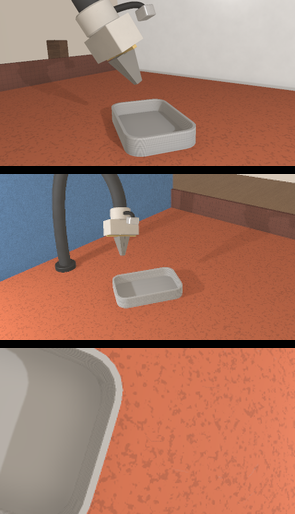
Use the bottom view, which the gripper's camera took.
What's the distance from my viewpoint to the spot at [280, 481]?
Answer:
About 41.5 centimetres.
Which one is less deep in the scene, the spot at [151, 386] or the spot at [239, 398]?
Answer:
The spot at [151, 386].
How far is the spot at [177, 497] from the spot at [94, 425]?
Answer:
About 12.6 centimetres.
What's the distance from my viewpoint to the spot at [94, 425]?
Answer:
About 27.6 centimetres.
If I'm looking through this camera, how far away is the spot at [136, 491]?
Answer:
About 30.1 centimetres.
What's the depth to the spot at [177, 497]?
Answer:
About 32.5 centimetres.
